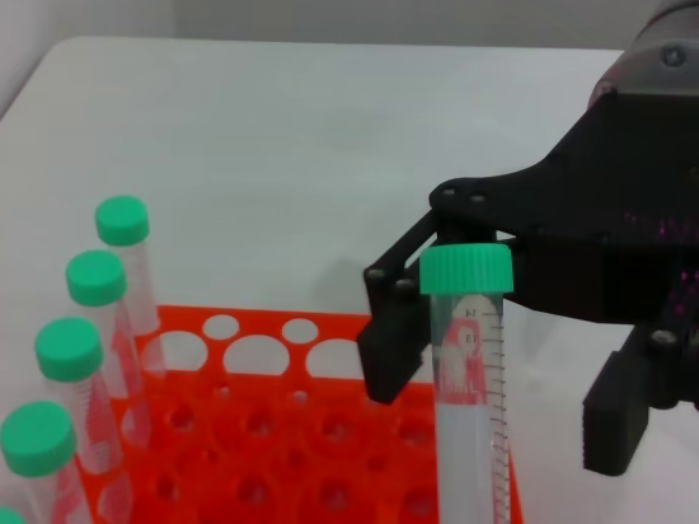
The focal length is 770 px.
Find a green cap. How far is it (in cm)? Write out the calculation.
Position in the image: (36, 434)
Edge pixels: (26, 404), (49, 473)
Size in the image = √((49 − 26)² + (473 − 404)²) = 73 px
Real size ≈ 2.3 cm
Distance from the camera = focal length × real size / size in the image = 770 × 2.3 / 73 = 24.3 cm
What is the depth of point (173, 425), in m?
0.352
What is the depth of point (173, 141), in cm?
57.8
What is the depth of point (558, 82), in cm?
64.7
